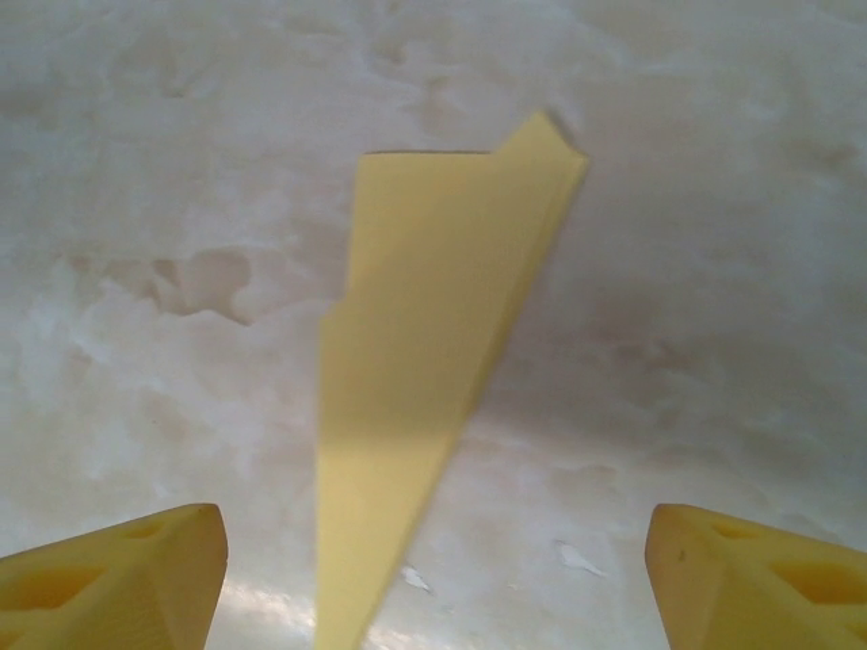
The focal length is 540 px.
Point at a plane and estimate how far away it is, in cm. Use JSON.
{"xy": [420, 366], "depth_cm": 18.2}
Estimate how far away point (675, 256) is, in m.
0.174
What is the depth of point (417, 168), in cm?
18.9
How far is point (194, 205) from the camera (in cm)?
20.1
